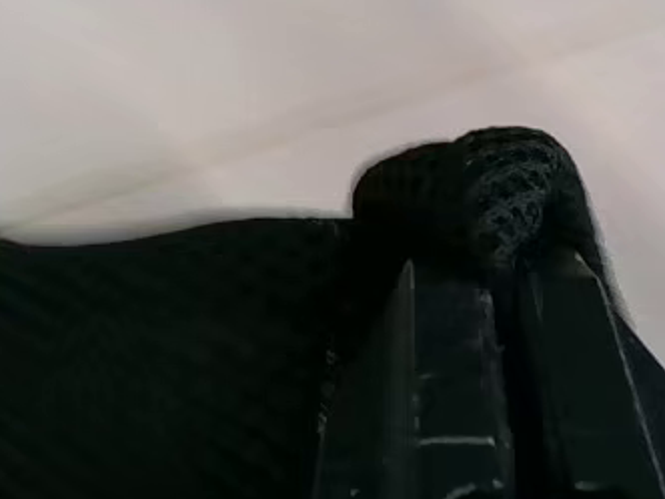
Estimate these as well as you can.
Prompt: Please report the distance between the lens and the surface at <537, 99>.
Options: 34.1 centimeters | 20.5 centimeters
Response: 34.1 centimeters

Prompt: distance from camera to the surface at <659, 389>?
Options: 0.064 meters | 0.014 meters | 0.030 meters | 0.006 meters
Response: 0.064 meters

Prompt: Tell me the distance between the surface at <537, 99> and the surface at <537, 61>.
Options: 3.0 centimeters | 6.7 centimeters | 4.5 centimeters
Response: 3.0 centimeters

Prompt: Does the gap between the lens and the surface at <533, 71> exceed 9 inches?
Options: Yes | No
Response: Yes

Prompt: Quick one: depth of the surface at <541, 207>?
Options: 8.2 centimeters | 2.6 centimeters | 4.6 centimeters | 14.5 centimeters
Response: 8.2 centimeters

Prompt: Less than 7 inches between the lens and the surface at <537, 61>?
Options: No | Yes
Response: No

